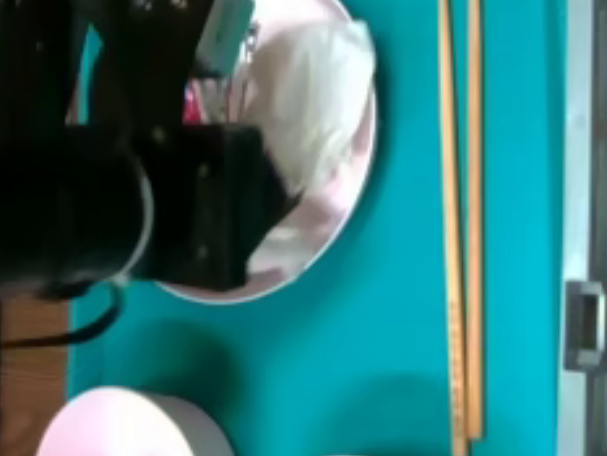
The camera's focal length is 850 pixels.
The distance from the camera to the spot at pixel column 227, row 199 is 33.1 cm.
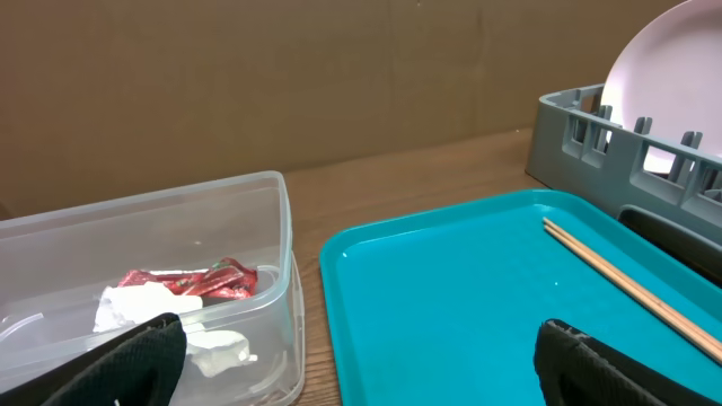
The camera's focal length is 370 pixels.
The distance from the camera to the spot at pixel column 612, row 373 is 6.8 cm.
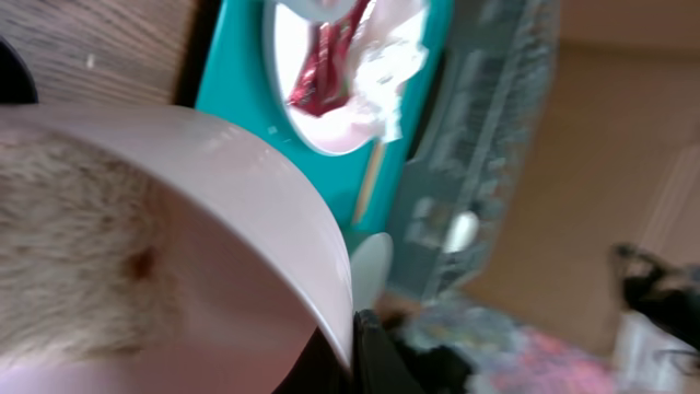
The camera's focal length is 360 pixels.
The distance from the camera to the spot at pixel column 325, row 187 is 33.8 cm.
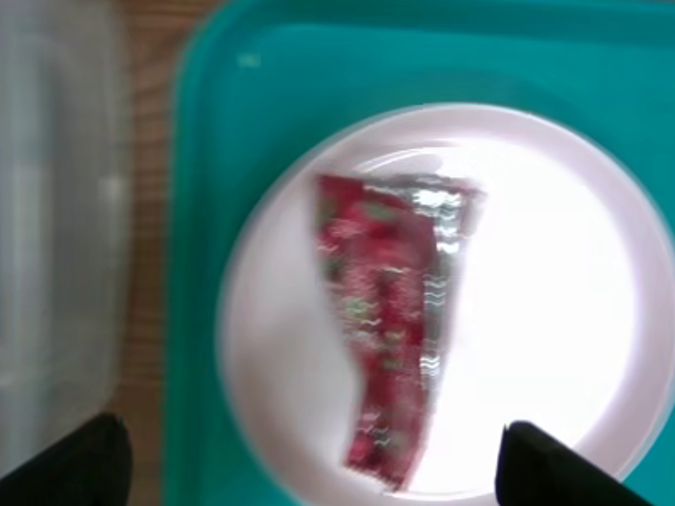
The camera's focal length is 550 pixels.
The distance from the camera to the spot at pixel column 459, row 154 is 21.7 cm.
